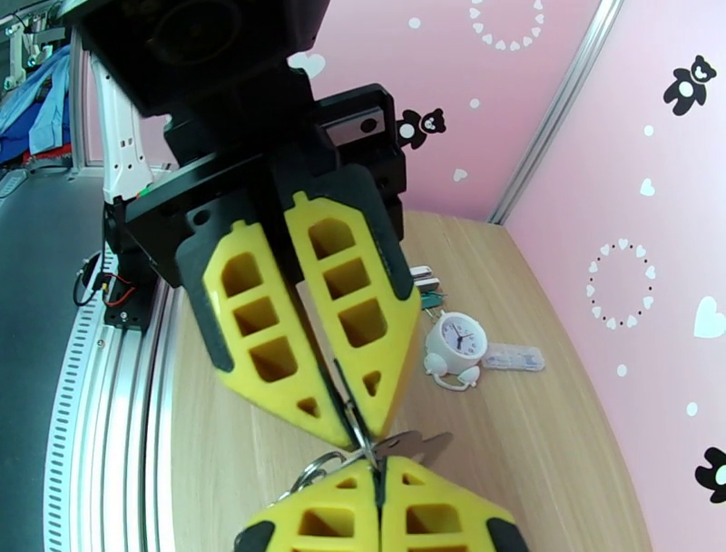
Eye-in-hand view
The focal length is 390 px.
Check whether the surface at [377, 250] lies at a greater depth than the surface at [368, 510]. Yes.
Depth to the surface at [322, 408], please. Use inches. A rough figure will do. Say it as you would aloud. Four inches.
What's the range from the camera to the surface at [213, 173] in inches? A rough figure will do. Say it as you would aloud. Four inches.
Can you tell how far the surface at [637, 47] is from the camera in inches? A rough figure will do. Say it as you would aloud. Twenty-one inches.
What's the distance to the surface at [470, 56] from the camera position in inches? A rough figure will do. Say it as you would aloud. Twenty-six inches.
